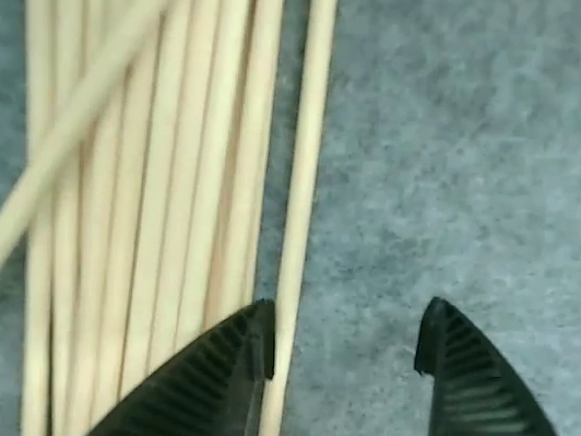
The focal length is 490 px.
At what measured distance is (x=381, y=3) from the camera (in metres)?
0.119

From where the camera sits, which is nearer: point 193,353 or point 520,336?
point 193,353

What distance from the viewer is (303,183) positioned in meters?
0.122

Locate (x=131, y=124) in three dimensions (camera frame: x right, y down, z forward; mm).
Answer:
(-37, -22, 118)

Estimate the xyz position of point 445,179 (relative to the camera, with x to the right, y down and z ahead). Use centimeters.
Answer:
(4.0, -1.0, 12.7)

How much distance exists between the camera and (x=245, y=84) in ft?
0.396

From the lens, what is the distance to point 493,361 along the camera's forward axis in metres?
0.096

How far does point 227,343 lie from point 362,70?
0.238ft

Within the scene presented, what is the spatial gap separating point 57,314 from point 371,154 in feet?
0.292

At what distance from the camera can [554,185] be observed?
0.128 m

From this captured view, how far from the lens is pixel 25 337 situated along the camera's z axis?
0.127 meters

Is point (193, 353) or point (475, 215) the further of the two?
point (475, 215)

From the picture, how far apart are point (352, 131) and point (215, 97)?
0.113 ft

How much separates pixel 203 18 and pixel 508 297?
10.6cm

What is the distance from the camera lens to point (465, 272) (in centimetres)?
13.2

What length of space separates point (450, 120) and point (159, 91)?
0.235 ft

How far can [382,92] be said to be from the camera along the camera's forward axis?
0.123 metres

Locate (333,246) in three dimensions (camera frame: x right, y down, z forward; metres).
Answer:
(0.011, 0.008, 0.129)

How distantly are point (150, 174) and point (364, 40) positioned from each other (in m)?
0.061

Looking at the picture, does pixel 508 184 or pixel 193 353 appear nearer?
pixel 193 353

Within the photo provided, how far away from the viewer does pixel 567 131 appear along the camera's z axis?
12.6 cm
